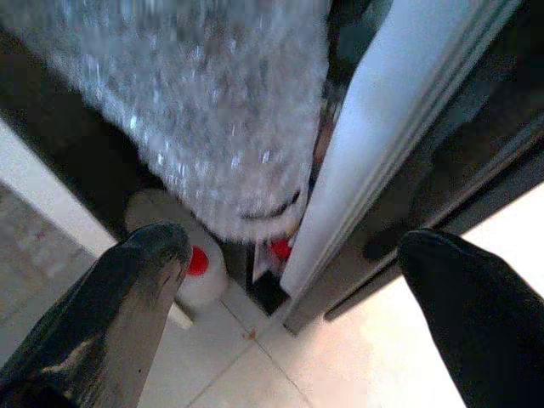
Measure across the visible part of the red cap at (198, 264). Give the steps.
Real span ~ 4.2 cm
Edges: (196, 276), (202, 250)
Span in pixels = sqrt((202 - 196)**2 + (276 - 250)**2) = 27 px
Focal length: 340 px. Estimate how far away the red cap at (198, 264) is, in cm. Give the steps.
Distance = focal length * real span / span in pixels = 340 * 4.2 / 27 = 52.9 cm
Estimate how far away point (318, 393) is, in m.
0.67
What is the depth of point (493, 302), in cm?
6.8
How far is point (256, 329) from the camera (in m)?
0.72
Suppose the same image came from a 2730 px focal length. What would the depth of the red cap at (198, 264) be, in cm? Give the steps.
Distance = focal length * real span / span in pixels = 2730 * 4.2 / 27 = 424.7 cm
